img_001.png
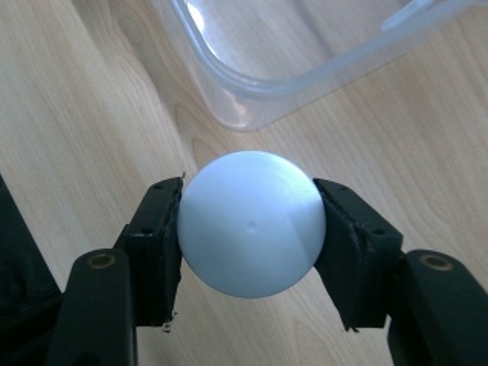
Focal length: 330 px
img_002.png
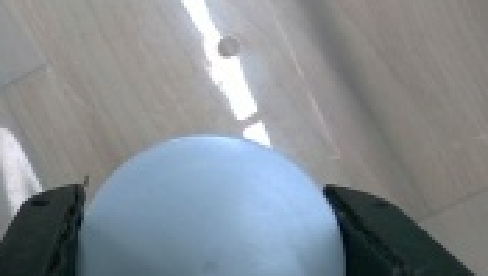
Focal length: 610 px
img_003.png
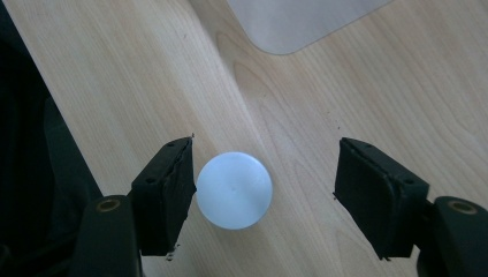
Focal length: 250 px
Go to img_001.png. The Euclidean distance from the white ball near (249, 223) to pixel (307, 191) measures 2 cm.
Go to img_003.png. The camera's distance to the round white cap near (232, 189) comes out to 14 cm.
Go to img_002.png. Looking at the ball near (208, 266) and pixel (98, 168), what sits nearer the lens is the ball near (208, 266).
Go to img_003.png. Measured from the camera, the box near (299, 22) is 20 cm away.
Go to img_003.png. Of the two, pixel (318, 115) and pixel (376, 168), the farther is pixel (318, 115).
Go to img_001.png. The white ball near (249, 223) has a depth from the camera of 9 cm.
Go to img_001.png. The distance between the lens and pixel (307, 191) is 9 cm.
